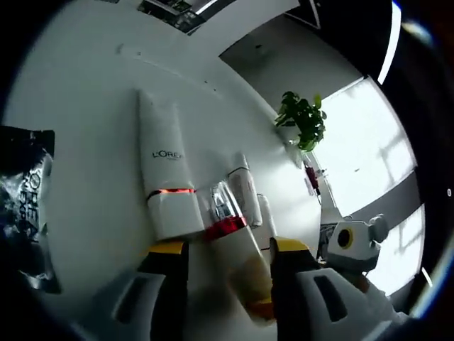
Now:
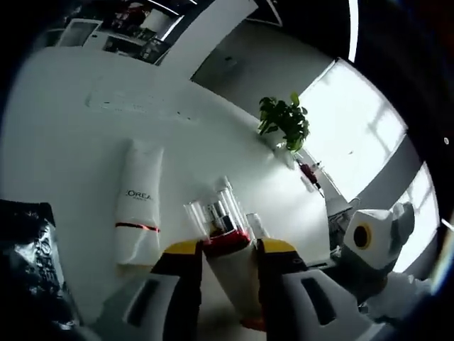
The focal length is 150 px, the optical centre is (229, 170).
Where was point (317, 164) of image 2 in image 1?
[322, 171]
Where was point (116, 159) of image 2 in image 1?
[135, 109]
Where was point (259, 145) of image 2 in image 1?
[273, 136]
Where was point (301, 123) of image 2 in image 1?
[318, 126]
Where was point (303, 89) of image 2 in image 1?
[326, 95]
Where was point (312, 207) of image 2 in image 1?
[309, 210]
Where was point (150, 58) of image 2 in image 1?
[182, 28]
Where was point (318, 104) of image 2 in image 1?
[338, 114]
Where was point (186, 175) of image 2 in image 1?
[202, 142]
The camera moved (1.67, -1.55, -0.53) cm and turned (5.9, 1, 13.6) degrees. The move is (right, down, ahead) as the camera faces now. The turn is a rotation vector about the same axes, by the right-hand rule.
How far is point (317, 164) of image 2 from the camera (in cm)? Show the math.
Match in image 1: (322, 171)
Lens distortion: too large to triangulate
Estimated depth: about 131.9 cm
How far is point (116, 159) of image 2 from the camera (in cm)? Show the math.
Match in image 1: (135, 109)
Lens distortion: too large to triangulate
Estimated depth: about 15.4 cm
